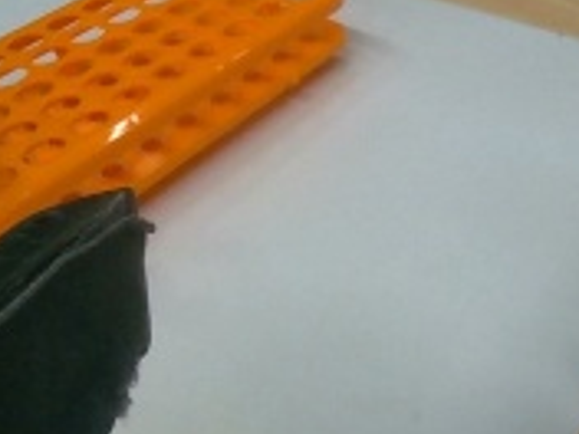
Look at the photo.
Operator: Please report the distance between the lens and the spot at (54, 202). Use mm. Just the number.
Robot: 314
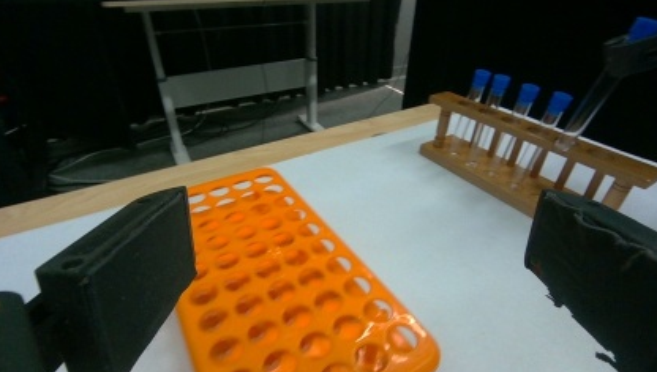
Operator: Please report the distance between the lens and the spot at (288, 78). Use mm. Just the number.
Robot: 1857
